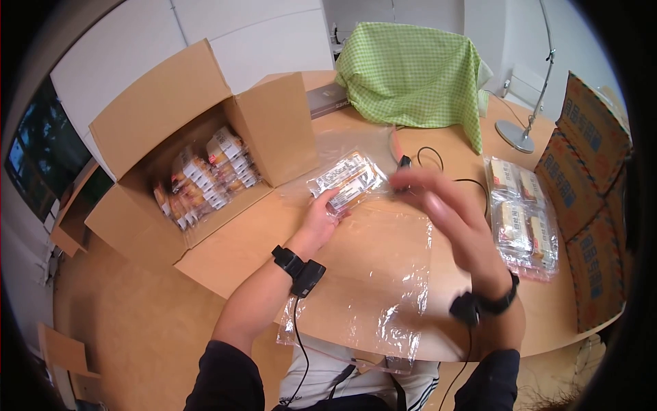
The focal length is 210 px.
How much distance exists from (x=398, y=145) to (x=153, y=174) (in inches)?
27.29

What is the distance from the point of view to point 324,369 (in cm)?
45.8

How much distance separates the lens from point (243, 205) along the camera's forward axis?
52.6 cm

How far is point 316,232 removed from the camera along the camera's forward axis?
385 mm

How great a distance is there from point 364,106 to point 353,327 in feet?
2.155

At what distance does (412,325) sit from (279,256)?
0.902 feet

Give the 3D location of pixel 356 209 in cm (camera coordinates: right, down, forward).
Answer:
(8.4, 0.9, 46.7)

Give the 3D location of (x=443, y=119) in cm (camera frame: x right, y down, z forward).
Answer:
(42.2, -29.2, 58.1)

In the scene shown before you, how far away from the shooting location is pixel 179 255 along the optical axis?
44.7cm

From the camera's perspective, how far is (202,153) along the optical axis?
48.3 centimetres

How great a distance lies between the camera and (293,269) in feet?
1.196

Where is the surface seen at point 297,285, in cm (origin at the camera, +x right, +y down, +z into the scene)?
(-3.6, 14.0, 35.2)

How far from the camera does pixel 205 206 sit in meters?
0.511

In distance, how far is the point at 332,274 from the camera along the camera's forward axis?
15.97 inches

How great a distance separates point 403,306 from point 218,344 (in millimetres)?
324

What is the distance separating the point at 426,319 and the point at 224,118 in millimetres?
664

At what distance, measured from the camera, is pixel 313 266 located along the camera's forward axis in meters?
0.361
